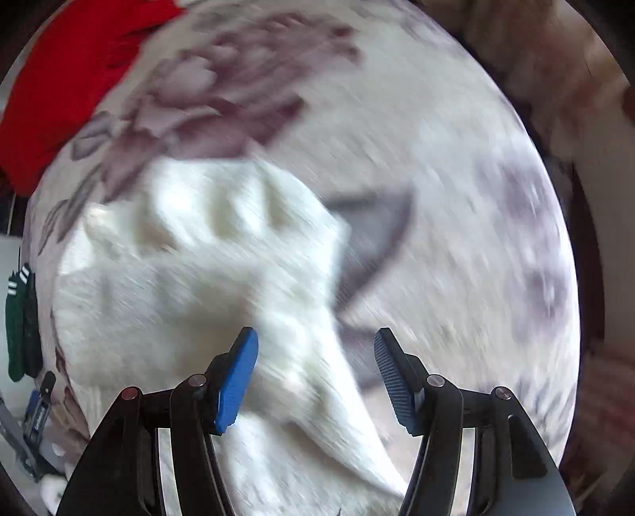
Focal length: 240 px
Q: Give the depth of the spot at pixel (418, 378) relative to the camera. Round it.
A: Approx. 7 cm.
Q: depth of the spot at pixel (364, 254)
Round it.
A: Approx. 23 cm.
Q: From this vantage point, how far off is the spot at pixel (443, 314)? Round it.
A: Approx. 21 cm.
Q: Which of the spot at pixel (288, 99) and the spot at pixel (501, 242) is at the front, depth-wise?
A: The spot at pixel (501, 242).
